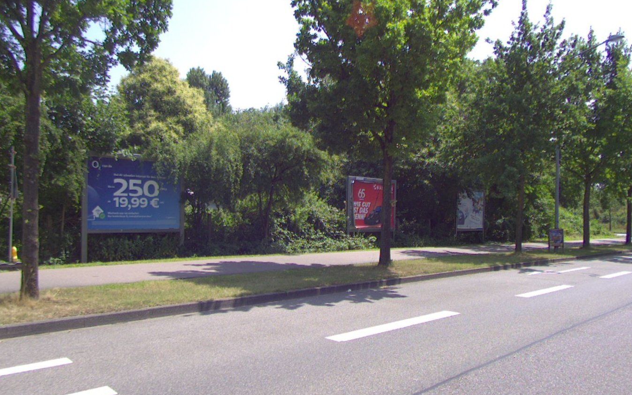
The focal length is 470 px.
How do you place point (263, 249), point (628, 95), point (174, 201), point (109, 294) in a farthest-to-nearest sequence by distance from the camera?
point (628, 95), point (263, 249), point (174, 201), point (109, 294)

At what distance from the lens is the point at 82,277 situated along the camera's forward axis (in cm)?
1001

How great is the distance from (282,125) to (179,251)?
20.5 feet

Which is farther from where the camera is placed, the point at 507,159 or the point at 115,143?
the point at 507,159

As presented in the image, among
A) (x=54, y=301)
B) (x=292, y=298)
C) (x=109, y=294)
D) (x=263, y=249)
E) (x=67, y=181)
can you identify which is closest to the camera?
(x=54, y=301)

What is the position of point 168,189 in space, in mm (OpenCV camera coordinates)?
(-5750, -320, 17760)

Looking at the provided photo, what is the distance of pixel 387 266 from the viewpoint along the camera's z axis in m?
14.0

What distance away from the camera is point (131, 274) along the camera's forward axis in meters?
10.8

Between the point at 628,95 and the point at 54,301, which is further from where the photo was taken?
the point at 628,95

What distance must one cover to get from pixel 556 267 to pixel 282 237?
36.7 ft

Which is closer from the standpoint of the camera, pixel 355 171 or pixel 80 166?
pixel 80 166

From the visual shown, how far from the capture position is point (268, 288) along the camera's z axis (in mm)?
9226

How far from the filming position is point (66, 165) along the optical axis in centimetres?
1435

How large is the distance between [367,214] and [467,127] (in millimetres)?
6471

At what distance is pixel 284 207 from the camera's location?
2332 cm

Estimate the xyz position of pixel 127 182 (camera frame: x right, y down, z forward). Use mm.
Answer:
(-6957, -522, 16705)

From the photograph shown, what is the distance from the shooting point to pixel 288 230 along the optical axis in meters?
22.0

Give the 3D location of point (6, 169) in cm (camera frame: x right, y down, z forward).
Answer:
(-949, -83, 1354)

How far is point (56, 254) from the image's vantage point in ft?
50.2

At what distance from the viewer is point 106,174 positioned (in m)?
16.2

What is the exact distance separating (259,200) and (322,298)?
11281 mm

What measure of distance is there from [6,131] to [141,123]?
481cm

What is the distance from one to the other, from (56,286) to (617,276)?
1501 centimetres
